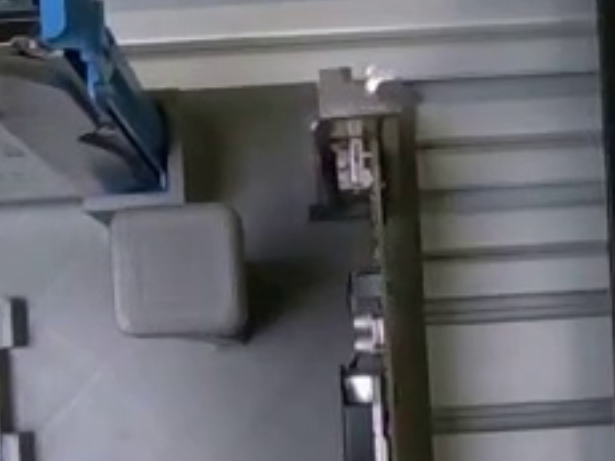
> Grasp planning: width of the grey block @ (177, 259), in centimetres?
Roughly 2.9 cm
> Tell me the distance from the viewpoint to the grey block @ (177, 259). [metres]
Roughly 0.234 m
